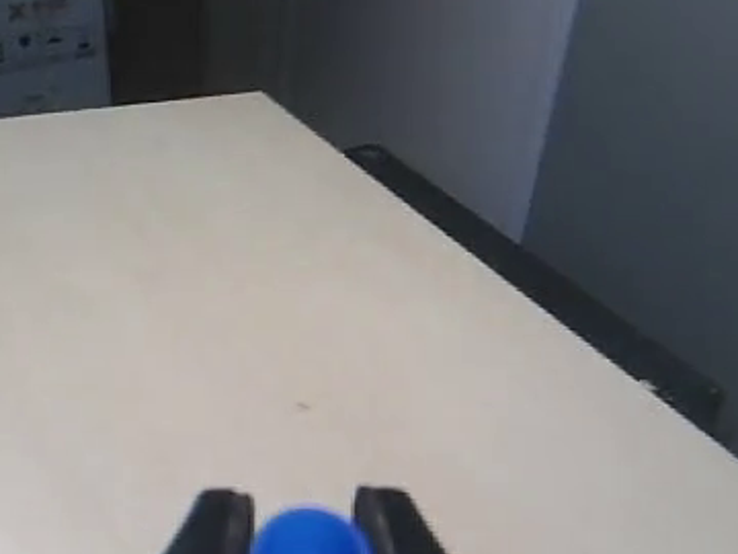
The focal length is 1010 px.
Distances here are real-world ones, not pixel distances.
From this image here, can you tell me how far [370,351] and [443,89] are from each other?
2.090 feet

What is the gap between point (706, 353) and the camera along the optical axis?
2.989ft

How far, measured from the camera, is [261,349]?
576mm

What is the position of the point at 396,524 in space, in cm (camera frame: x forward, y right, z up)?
(10.5, 0.3, -2.6)

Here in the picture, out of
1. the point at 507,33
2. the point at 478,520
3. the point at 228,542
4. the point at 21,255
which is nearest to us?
the point at 228,542

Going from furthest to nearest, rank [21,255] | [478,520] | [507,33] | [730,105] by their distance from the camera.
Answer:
[507,33] → [730,105] → [21,255] → [478,520]

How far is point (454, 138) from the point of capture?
1169mm

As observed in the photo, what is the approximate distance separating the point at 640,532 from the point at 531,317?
0.599ft

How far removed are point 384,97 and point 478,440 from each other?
80.5 centimetres

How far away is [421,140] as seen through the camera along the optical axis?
4.028ft

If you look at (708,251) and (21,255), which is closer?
(21,255)

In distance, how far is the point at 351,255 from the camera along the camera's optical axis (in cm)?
68.2

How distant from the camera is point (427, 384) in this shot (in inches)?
22.39

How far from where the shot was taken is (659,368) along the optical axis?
0.944 meters

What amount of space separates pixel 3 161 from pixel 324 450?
37.5cm

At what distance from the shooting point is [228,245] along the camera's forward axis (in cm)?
67.4

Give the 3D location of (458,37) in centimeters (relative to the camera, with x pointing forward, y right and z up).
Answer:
(112.0, 9.7, 26.2)

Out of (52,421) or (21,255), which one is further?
(21,255)

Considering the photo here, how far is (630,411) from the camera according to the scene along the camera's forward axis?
0.574 m

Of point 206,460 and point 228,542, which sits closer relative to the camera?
point 228,542

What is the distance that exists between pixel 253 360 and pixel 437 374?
10.6cm

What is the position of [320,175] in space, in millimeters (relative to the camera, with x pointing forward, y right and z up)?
(783, -38, 79)

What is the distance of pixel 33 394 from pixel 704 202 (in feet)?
1.949
